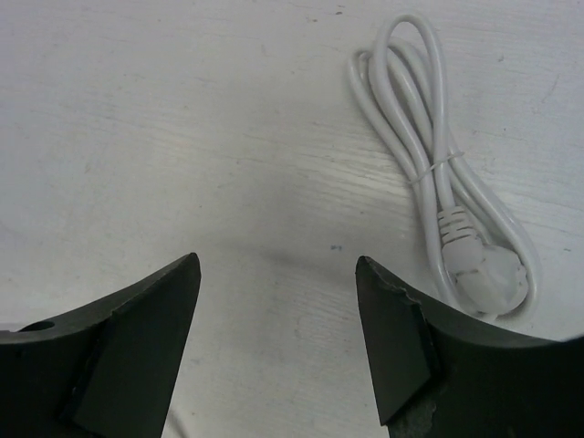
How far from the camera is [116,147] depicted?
0.857 ft

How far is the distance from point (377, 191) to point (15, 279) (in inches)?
11.58

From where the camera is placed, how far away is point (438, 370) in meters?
0.07

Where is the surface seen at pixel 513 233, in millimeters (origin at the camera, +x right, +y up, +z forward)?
(113, -4, 181)

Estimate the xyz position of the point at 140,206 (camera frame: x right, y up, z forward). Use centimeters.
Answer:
(-11.1, 1.3, 25.9)

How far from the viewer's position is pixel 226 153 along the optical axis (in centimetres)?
24.2

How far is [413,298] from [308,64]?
179 mm

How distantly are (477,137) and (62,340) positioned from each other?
0.22 m

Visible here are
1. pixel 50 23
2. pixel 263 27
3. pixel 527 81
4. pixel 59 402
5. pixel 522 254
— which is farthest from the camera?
pixel 50 23

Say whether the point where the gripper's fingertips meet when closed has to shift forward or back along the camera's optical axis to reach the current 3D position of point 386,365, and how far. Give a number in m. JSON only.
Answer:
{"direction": "back", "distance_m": 0.045}

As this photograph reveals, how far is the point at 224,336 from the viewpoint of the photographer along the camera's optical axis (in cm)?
24.8

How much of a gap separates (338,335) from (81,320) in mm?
177

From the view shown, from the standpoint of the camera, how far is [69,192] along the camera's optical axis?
272 mm

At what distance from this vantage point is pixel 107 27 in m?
0.26

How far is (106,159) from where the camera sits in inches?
10.38

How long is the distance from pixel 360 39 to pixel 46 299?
11.90 inches

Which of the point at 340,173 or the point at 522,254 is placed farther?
the point at 340,173

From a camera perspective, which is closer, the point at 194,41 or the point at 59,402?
the point at 59,402

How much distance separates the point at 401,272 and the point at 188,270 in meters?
0.14

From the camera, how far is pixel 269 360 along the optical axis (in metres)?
0.24

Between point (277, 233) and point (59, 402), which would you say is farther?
point (277, 233)

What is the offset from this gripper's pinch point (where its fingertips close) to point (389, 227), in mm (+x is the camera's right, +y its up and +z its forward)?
(66, 15, 70)

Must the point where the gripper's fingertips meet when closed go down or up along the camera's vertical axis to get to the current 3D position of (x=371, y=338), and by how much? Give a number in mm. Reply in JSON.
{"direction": "down", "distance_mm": 23}

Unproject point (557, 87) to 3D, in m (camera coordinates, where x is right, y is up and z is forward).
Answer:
(0.147, 0.076, 0.196)

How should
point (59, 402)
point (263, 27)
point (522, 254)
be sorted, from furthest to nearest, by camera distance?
point (263, 27) > point (522, 254) > point (59, 402)

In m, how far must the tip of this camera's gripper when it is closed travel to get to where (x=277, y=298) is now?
0.10

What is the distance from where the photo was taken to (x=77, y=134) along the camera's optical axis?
0.881 ft
